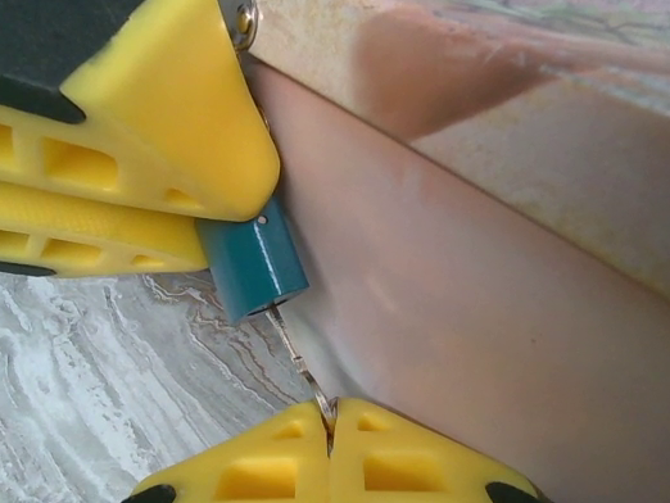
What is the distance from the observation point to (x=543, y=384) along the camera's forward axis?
0.203 feet

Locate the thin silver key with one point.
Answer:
(302,361)

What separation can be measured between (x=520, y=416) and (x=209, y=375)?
0.143 metres

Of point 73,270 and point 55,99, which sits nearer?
point 55,99

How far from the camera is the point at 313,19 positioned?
73mm

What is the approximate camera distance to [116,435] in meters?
0.174

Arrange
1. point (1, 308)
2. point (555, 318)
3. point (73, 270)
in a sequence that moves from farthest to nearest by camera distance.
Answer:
point (1, 308)
point (73, 270)
point (555, 318)

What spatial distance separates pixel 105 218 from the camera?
9.2 cm

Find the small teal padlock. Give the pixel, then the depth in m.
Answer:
(250, 264), 0.091 m

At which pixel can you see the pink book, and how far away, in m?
(526,317), 0.060 m

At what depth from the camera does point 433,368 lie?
0.255 ft

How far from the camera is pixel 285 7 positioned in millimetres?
78

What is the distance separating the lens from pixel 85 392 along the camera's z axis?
184 millimetres

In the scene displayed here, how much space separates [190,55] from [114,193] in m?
0.025

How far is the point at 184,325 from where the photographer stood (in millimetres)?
201

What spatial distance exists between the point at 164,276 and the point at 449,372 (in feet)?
0.548

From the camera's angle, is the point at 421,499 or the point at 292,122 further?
the point at 292,122

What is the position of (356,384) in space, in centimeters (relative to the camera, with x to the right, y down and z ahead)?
(0.4, 2.4, 9.0)

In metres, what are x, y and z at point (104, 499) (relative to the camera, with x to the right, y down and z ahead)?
(-0.075, 0.081, 0.162)

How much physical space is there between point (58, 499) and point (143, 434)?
3.1 cm
